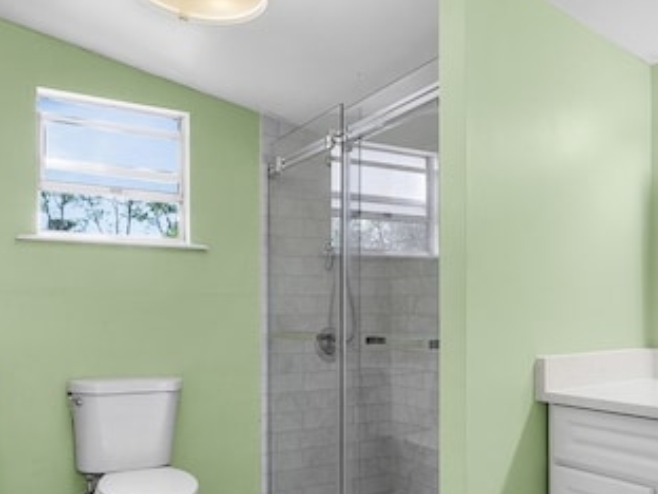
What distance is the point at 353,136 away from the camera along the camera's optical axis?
109 inches

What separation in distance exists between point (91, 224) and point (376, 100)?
1385 millimetres

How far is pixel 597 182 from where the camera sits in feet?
7.14

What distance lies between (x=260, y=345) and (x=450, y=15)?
6.35 ft

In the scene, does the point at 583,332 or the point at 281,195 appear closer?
the point at 583,332

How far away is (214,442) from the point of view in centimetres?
314

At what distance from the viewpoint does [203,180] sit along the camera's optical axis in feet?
10.6

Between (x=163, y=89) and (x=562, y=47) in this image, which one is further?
(x=163, y=89)

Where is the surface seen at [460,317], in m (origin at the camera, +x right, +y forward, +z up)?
(0.38, 1.83, -0.20)

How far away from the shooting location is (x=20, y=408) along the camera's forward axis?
2.80 m

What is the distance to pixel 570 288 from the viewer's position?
2.07m

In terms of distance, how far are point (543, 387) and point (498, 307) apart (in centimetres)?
30

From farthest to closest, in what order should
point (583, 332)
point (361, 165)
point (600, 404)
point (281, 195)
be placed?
point (281, 195) > point (361, 165) > point (583, 332) > point (600, 404)

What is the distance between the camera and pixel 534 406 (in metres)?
1.95

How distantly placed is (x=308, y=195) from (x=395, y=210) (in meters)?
0.56

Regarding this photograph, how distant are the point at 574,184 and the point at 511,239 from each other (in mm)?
358

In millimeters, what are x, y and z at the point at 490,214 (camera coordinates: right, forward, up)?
(472, 1886, 92)

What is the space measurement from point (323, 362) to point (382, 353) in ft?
1.10

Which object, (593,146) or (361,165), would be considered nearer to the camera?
(593,146)

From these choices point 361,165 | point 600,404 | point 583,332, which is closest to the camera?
point 600,404

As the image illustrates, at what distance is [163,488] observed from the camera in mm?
2454

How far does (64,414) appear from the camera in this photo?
113 inches

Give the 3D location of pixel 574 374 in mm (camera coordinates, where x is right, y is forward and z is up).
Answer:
(785, 2008, -407)
